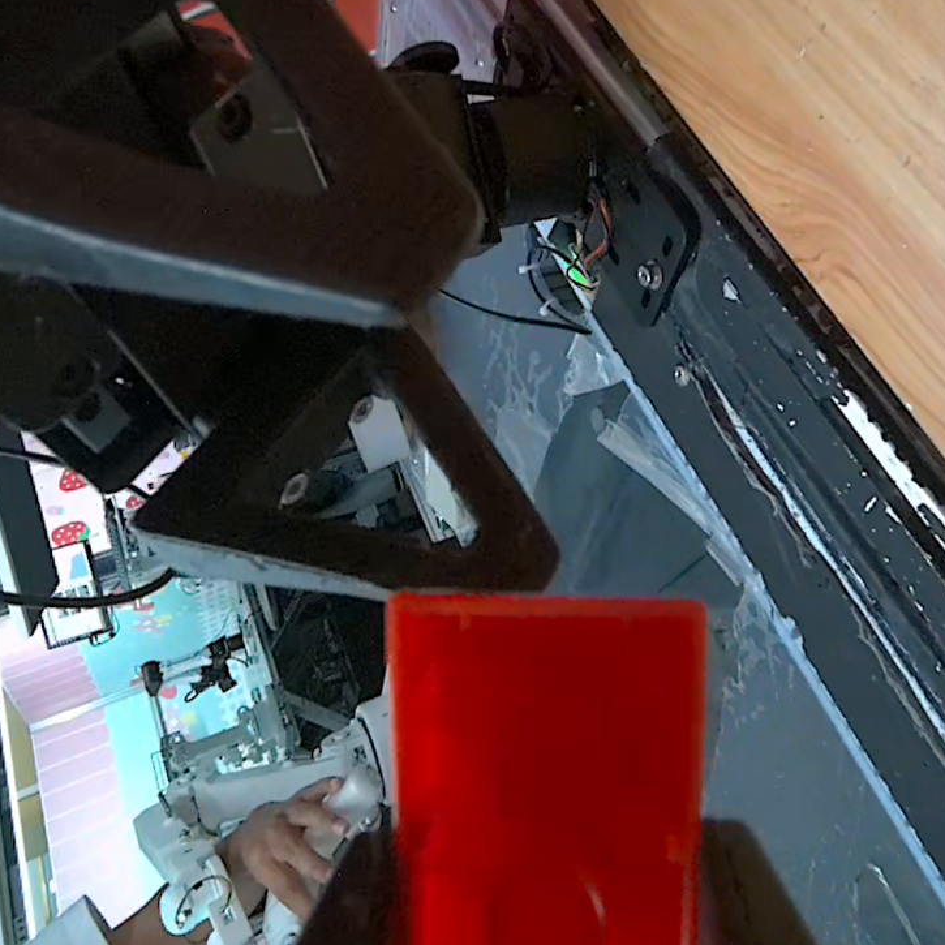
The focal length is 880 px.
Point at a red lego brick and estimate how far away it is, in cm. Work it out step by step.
Location: (545, 696)
Opposite edges: (400, 852), (697, 856)
Span in the image = √((697 - 400)² + (856 - 852)²) = 297 px
True span ≈ 3.1 cm
Distance = focal length × true span / span in the image = 880 × 3.1 / 297 = 9.2 cm
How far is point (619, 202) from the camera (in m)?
0.462
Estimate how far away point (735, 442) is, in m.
0.429
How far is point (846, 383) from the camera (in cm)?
36.0
